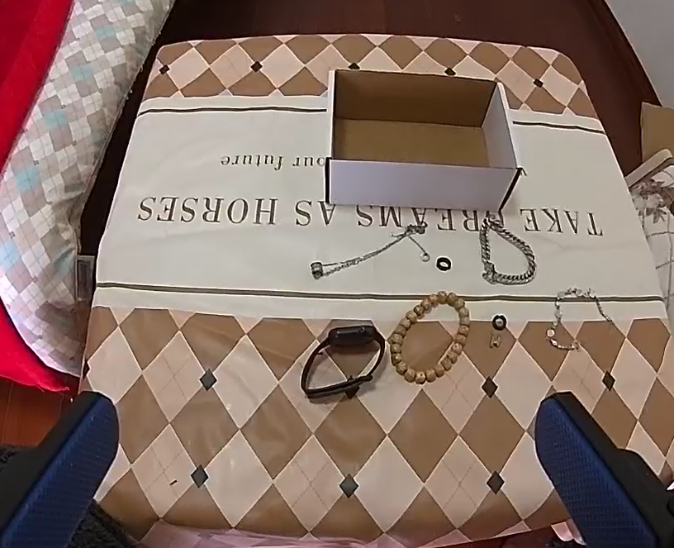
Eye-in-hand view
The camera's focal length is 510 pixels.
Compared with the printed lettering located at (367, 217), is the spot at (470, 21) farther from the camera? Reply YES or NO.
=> YES.
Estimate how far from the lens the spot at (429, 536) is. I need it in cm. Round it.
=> 38
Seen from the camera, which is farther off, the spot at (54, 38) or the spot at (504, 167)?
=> spot at (54, 38)
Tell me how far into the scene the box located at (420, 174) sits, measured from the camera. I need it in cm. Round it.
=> 45
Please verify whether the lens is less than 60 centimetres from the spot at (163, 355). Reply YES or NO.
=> YES.
